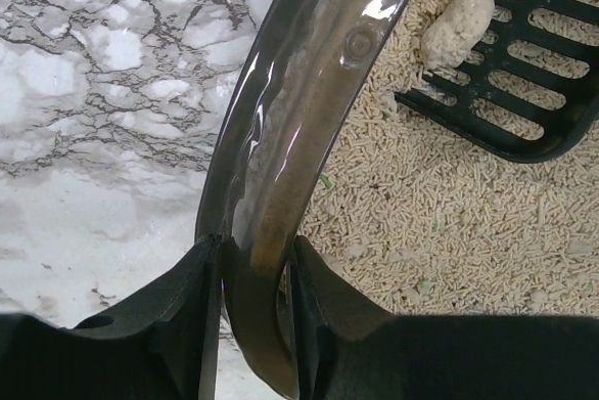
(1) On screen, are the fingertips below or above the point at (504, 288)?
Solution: above
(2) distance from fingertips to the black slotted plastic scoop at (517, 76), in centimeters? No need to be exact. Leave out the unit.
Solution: 15
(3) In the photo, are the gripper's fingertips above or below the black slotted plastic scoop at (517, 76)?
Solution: below
